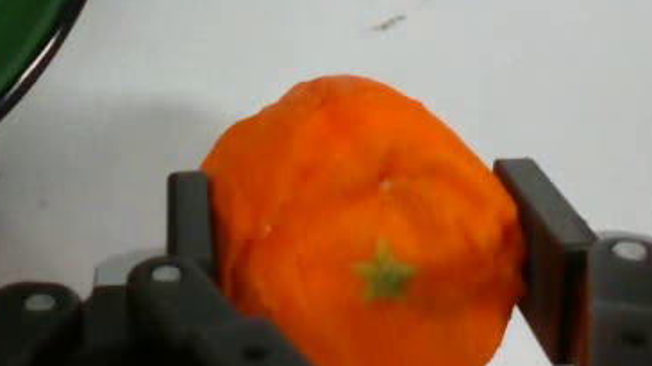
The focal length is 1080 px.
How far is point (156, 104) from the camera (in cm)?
29.2
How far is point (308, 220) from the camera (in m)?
0.171
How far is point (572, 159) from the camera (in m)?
0.296
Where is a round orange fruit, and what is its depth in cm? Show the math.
Position in the image: (367, 231)
Opposite edges: (230, 128), (500, 340)
Apparent size = √((500 − 230)² + (340 − 128)²) = 343 px
Physical size ≈ 5.9 cm
Depth = focal length × physical size / apparent size = 1080 × 5.9 / 343 = 18.6 cm
